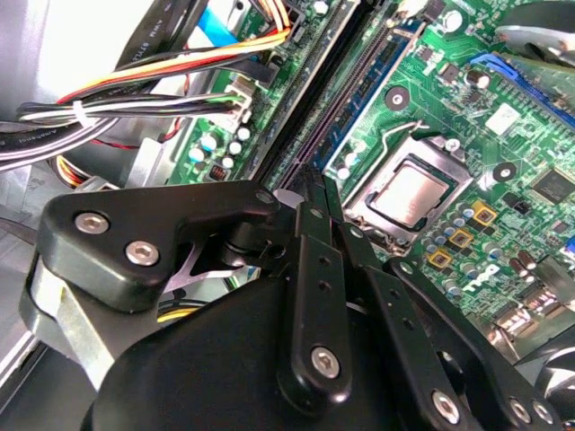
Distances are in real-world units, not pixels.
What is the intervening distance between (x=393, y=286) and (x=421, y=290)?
0.78 inches

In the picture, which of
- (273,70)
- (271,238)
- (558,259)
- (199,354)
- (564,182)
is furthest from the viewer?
(558,259)

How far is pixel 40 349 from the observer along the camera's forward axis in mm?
187

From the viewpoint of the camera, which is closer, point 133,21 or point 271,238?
point 271,238

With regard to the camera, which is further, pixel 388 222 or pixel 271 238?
pixel 388 222

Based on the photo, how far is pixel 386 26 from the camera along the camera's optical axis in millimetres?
153

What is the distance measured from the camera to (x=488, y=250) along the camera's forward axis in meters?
0.214

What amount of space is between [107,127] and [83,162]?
3.43 inches

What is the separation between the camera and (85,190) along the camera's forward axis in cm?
17.3

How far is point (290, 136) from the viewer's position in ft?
0.593

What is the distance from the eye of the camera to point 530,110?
0.174 metres

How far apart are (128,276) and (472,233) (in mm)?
201

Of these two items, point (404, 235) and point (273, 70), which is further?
point (404, 235)

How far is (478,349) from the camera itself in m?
0.094

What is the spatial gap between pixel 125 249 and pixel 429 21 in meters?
0.139

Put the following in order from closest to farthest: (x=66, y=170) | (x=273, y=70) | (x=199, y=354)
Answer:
(x=199, y=354), (x=273, y=70), (x=66, y=170)

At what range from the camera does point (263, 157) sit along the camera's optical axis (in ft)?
0.563

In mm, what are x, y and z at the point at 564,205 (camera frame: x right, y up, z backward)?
(158, 4, -200)

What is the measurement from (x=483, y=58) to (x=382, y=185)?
0.074 meters

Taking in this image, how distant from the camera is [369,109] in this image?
176 millimetres

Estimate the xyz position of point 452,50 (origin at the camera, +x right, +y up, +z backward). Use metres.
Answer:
(0.076, 0.074, -0.161)

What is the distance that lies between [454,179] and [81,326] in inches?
7.10

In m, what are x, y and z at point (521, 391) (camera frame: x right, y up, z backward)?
(0.057, -0.044, -0.086)
